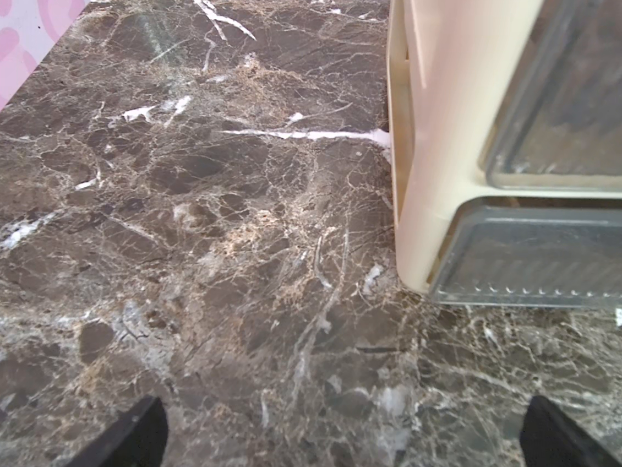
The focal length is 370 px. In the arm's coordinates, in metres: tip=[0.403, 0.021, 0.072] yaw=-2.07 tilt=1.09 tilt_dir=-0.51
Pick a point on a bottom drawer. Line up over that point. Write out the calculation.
Bottom drawer: at (567, 258)
Where the gripper would land: (337, 440)
Error right in the picture ≈ 0.075 m
Error up in the picture ≈ 0.043 m
Picture right, in the arm's axes = (cos(yaw), sin(yaw)) = (cos(-2.07), sin(-2.07)) = (-0.479, -0.878)
Picture up, in the arm's axes = (-sin(yaw), cos(yaw)) = (0.878, -0.479)
Move = error right × picture right + error up × picture up = 0.075 × (-0.479, -0.878) + 0.043 × (0.878, -0.479) = (0.002, -0.086) m
New position = tip + move = (0.403, 0.021) + (0.002, -0.086) = (0.405, -0.065) m
Distance to move = √(0.002² + (-0.086)²) = 0.086 m
Lined up before the move (within 0.02 m)? 0.086 ≥ 0.02, so no
